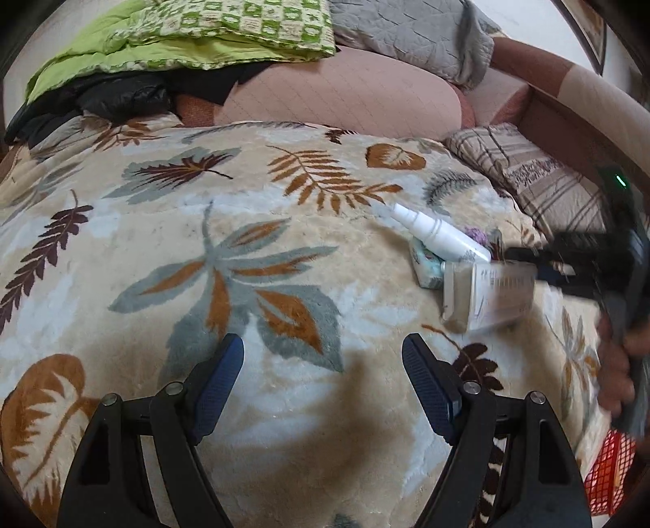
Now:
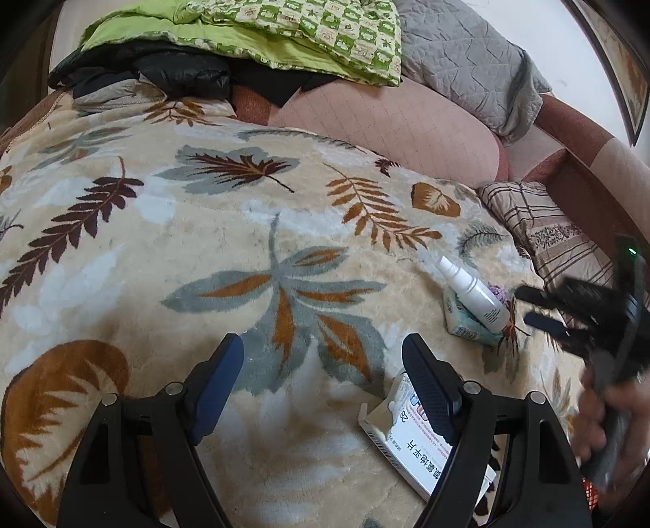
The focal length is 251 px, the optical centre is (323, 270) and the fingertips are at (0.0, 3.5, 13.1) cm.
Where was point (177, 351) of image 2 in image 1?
[122, 349]
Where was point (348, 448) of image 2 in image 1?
[302, 433]
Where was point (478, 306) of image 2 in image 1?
[449, 249]
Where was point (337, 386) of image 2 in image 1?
[283, 364]
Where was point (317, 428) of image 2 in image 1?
[262, 412]
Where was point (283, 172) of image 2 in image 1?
[223, 163]
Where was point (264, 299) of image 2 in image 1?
[199, 285]
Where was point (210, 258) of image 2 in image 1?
[149, 258]
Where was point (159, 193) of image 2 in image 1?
[105, 212]
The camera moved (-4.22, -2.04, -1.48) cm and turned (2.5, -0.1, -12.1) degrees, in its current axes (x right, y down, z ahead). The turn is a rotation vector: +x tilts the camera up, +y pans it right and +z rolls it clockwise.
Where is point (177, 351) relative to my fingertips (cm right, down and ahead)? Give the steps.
In image 1: (122, 349)
Lens distortion: too large to triangulate
Depth ≈ 11.9 cm
Right of the camera ≈ -8.3 cm
Down from the camera ≈ 4.6 cm
From the fingertips = (right, down, depth) - fingertips = (-8.3, 4.6, 11.9) - (0.0, 3.5, 13.1) = (-8.3, 1.1, -1.2) cm
If I closed now, would that point be between the fingertips? no
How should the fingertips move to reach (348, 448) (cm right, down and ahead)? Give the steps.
In image 1: (302, 433)
Lens distortion: too large to triangulate
Depth ≈ 11.7 cm
Right of the camera ≈ 1.4 cm
Down from the camera ≈ 10.2 cm
From the fingertips = (right, down, depth) - fingertips = (1.4, 10.2, 11.7) - (0.0, 3.5, 13.1) = (1.4, 6.7, -1.4) cm
If I closed now, would that point be between the fingertips? no
